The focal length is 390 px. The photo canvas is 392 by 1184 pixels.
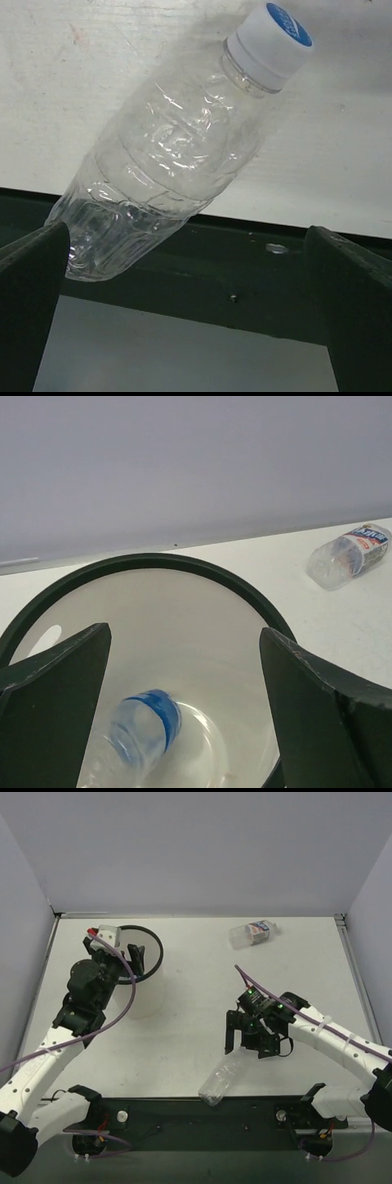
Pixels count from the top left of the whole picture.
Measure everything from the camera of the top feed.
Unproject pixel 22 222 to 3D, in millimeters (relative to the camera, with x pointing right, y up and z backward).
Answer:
(-150, -23, -336)

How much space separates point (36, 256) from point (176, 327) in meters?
0.305

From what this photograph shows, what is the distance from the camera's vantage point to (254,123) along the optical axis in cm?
17.5

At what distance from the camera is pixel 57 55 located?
8.65 inches

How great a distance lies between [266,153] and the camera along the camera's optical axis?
234 mm

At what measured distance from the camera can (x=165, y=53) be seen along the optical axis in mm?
205

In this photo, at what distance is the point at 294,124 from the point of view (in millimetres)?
216

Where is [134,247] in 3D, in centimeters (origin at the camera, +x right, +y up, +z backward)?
(-3.9, -3.2, -24.5)

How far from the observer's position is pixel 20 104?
25.0 cm

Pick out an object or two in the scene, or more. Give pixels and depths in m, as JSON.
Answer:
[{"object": "bench", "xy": [28, 47], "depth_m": 0.221}]

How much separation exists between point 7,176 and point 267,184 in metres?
0.201

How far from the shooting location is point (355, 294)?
106mm

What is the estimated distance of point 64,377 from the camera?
1.914 ft

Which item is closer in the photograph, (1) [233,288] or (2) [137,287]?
(1) [233,288]

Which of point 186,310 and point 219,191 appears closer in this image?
point 219,191

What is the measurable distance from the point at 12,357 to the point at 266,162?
174mm

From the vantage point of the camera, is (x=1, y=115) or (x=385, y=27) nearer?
(x=385, y=27)

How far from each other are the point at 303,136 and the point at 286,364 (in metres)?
0.278
